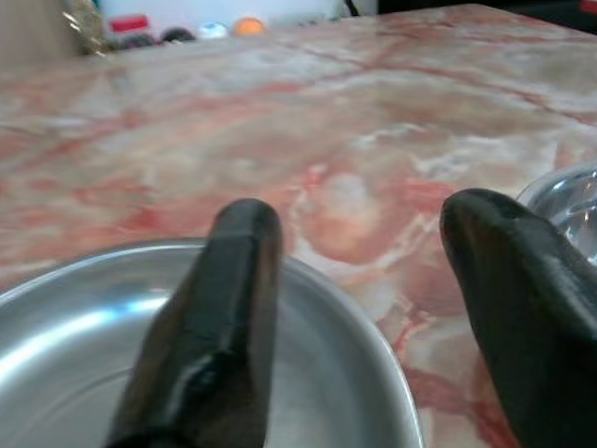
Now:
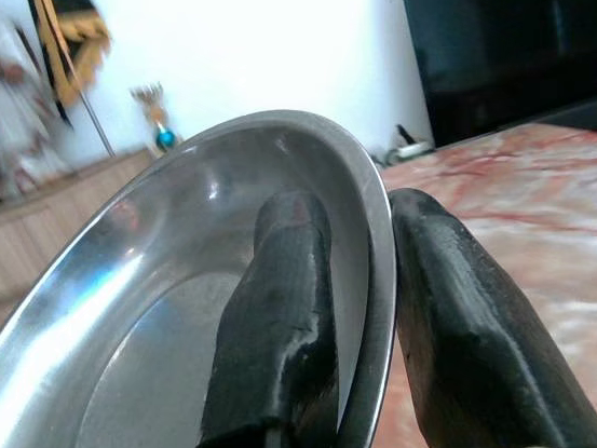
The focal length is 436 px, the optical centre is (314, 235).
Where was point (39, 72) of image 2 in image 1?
out of view
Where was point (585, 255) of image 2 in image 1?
[493, 105]
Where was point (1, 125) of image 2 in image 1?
out of view
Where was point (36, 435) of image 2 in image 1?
out of view
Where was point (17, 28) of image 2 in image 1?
out of view
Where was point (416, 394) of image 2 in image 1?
on the gripper
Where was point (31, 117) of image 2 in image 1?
out of view
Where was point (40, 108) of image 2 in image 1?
out of view
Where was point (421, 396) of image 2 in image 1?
on the gripper
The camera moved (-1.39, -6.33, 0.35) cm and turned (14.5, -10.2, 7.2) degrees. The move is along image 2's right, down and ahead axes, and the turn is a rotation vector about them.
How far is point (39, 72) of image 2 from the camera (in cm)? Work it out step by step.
Same point in image 1: out of view, so can't triangulate
Estimated depth: about 112.4 cm
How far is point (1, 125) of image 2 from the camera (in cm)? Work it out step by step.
Same point in image 1: out of view, so can't triangulate
Estimated depth: about 102.7 cm
